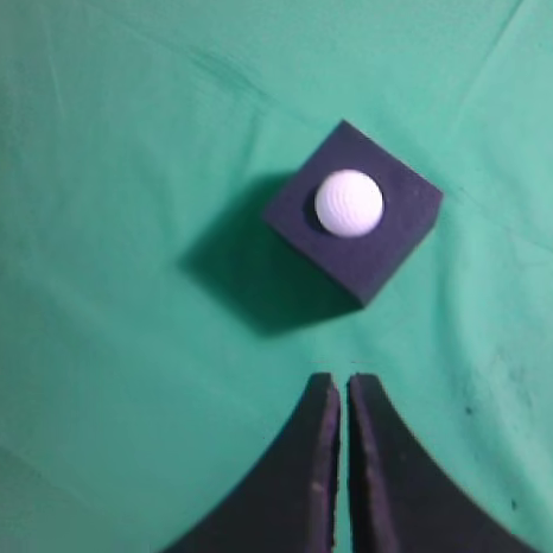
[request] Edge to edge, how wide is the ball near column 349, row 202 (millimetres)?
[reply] 41 millimetres
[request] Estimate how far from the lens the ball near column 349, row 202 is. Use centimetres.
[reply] 34.3 centimetres
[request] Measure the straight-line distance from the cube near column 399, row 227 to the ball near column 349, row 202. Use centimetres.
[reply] 3.5 centimetres
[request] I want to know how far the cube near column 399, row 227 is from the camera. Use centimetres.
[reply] 35.2 centimetres
